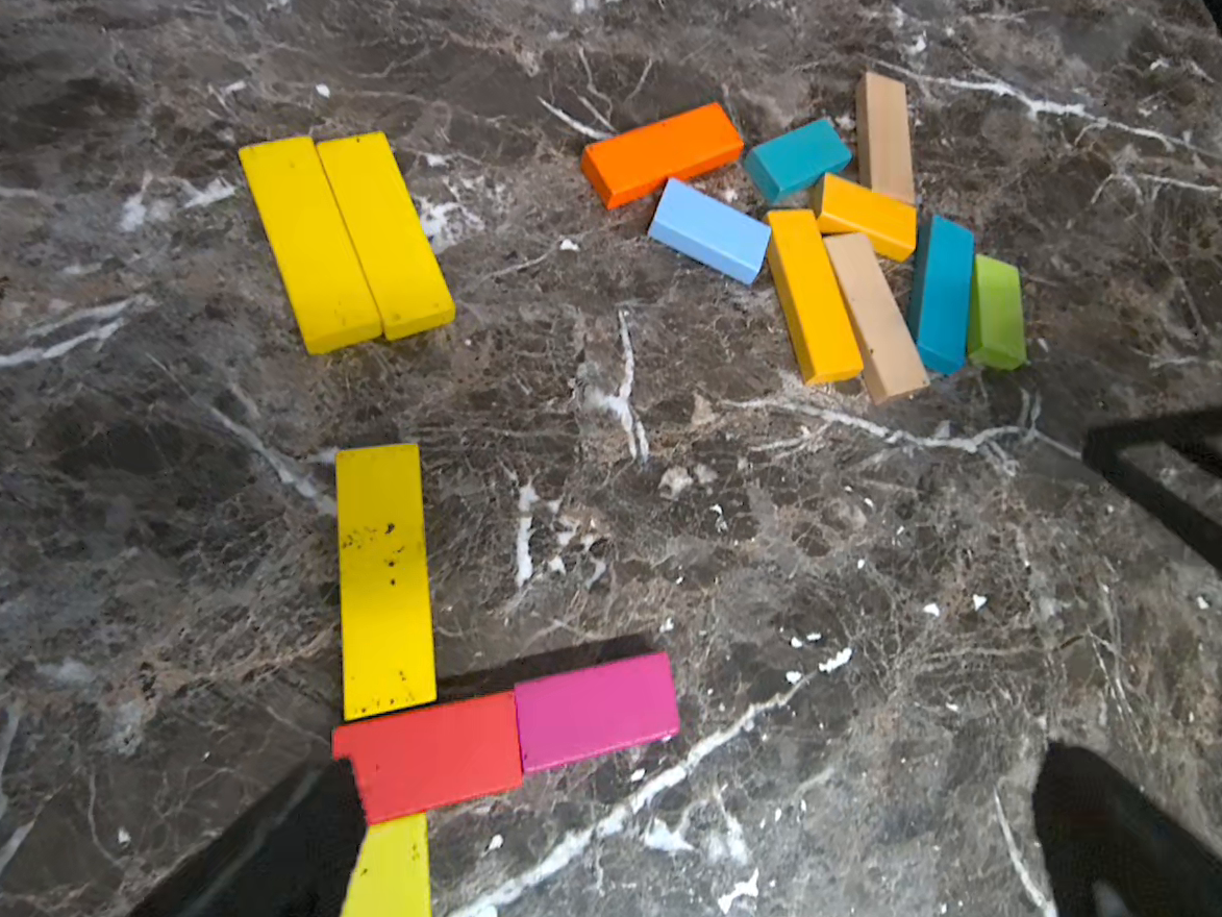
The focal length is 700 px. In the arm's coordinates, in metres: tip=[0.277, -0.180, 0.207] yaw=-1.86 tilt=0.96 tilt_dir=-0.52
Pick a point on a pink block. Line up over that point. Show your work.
Pink block: at (591, 711)
Going straight down, the gripper lands at: (530, 762)
Offset right in the picture ~ 0.020 m
Offset up in the picture ~ 0.015 m
Picture right, in the arm's axes = (cos(yaw), sin(yaw)) = (cos(-1.86), sin(-1.86)) = (-0.285, -0.958)
Picture up, in the arm's axes = (-sin(yaw), cos(yaw)) = (0.958, -0.285)
Move = offset right * picture right + offset up * picture up = 0.020 * (-0.285, -0.958) + 0.015 * (0.958, -0.285) = (0.009, -0.023) m
Target = tip + move = (0.277, -0.180) + (0.009, -0.023) = (0.286, -0.203) m
Distance to move = sqrt(0.009**2 + (-0.023)**2) = 0.025 m
Lined up before the move (within 0.02 m)? 0.025 >= 0.02, so no
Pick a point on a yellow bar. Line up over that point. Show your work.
Yellow bar: at (799, 264)
Going straight down, the gripper lands at: (530, 762)
Offset right in the picture ~ 0.119 m
Offset up in the picture ~ 0.220 m
Picture right, in the arm's axes = (cos(yaw), sin(yaw)) = (cos(-1.86), sin(-1.86)) = (-0.285, -0.958)
Picture up, in the arm's axes = (-sin(yaw), cos(yaw)) = (0.958, -0.285)
Move = offset right * picture right + offset up * picture up = 0.119 * (-0.285, -0.958) + 0.220 * (0.958, -0.285) = (0.177, -0.177) m
Target = tip + move = (0.277, -0.180) + (0.177, -0.177) = (0.454, -0.357) m
Distance to move = sqrt(0.177**2 + (-0.177)**2) = 0.250 m
Lined up before the move (within 0.02 m)? 0.250 >= 0.02, so no
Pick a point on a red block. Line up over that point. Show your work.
Red block: at (438, 754)
Going straight down, the gripper lands at: (530, 762)
Offset right in the picture ~ -0.031 m
Offset up in the picture ~ 0.002 m
Picture right, in the arm's axes = (cos(yaw), sin(yaw)) = (cos(-1.86), sin(-1.86)) = (-0.285, -0.958)
Picture up, in the arm's axes = (-sin(yaw), cos(yaw)) = (0.958, -0.285)
Move = offset right * picture right + offset up * picture up = -0.031 * (-0.285, -0.958) + 0.002 * (0.958, -0.285) = (0.011, 0.029) m
Target = tip + move = (0.277, -0.180) + (0.011, 0.029) = (0.288, -0.151) m
Distance to move = sqrt(0.011**2 + 0.029**2) = 0.031 m
Lined up before the move (within 0.02 m)? 0.031 >= 0.02, so no
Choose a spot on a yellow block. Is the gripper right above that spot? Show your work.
Yellow block: at (326, 286)
Going straight down, the gripper lands at: (530, 762)
Offset right in the picture ~ -0.099 m
Offset up in the picture ~ 0.165 m
Picture right, in the arm's axes = (cos(yaw), sin(yaw)) = (cos(-1.86), sin(-1.86)) = (-0.285, -0.958)
Picture up, in the arm's axes = (-sin(yaw), cos(yaw)) = (0.958, -0.285)
Move = offset right * picture right + offset up * picture up = -0.099 * (-0.285, -0.958) + 0.165 * (0.958, -0.285) = (0.186, 0.048) m
Target = tip + move = (0.277, -0.180) + (0.186, 0.048) = (0.463, -0.132) m
Distance to move = sqrt(0.186**2 + 0.048**2) = 0.192 m
Lined up (within 0.02 m)? 0.192 >= 0.02, so no
